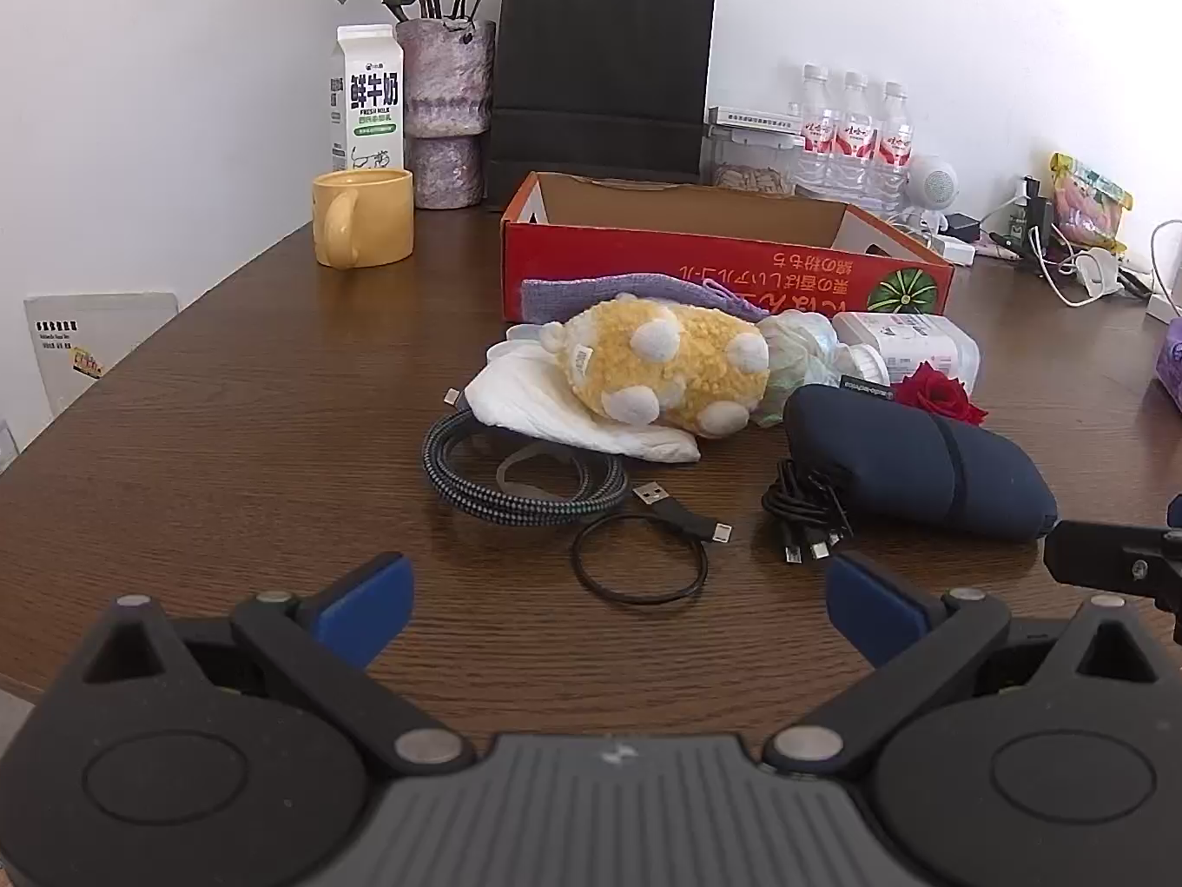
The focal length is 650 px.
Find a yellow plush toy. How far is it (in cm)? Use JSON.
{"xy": [641, 360], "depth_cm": 27.3}
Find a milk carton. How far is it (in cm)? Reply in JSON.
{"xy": [366, 77], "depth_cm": 62.0}
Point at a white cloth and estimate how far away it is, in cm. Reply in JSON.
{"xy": [525, 394], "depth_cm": 27.3}
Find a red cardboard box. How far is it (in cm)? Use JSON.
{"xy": [800, 254], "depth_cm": 41.6}
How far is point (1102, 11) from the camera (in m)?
0.722
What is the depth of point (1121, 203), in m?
0.851
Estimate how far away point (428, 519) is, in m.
0.254
